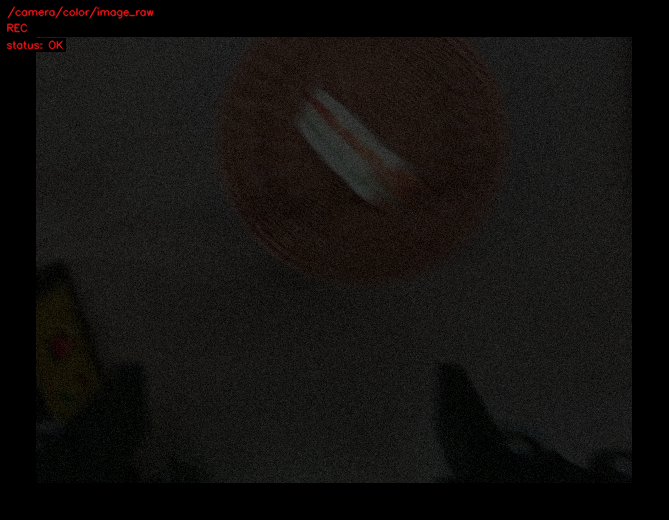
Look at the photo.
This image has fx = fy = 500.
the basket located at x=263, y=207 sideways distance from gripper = Left by 6.1 cm.
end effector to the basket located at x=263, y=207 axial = 38.4 cm.
